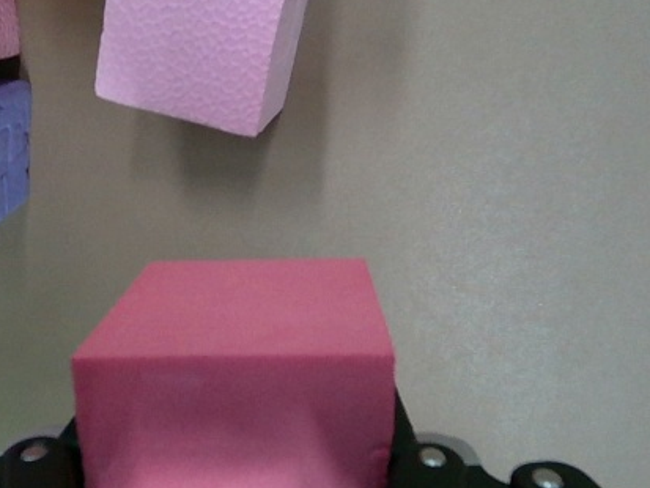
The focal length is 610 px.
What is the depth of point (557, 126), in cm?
24.9
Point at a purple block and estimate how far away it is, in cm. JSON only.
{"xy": [202, 18], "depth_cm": 19.8}
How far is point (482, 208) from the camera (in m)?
0.264
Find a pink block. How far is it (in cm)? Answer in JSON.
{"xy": [233, 383], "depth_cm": 11.1}
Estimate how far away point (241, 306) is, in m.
0.136
